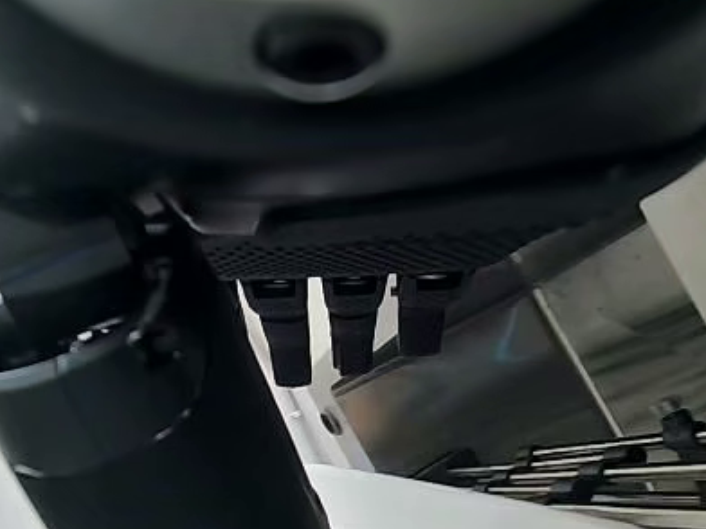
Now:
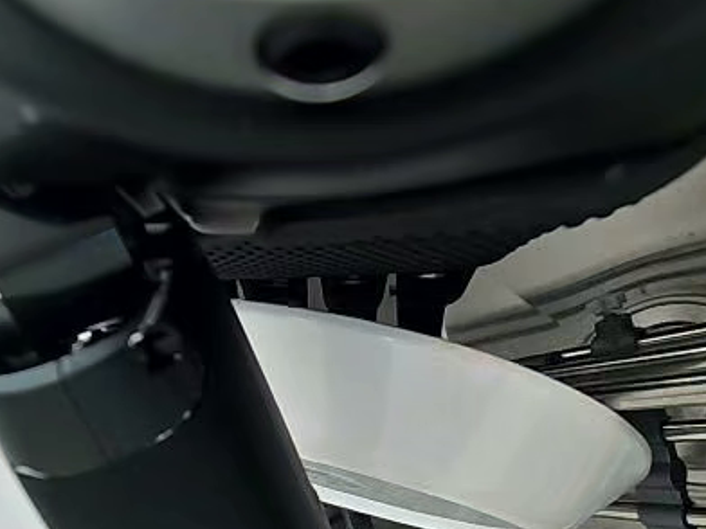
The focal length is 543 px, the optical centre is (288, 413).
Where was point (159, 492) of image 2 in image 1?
on the gripper
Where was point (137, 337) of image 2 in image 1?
on the gripper
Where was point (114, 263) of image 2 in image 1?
on the gripper
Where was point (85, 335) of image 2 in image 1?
on the gripper
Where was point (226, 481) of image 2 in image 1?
on the gripper
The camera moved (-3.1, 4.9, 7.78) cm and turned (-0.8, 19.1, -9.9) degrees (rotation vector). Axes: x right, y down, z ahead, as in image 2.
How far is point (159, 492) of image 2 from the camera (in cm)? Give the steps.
Same point in image 1: it moves with the camera, so can't triangulate
Depth ≈ 5.9 cm
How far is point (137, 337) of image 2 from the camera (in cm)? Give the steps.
Same point in image 1: it moves with the camera, so can't triangulate
Depth ≈ 5.3 cm
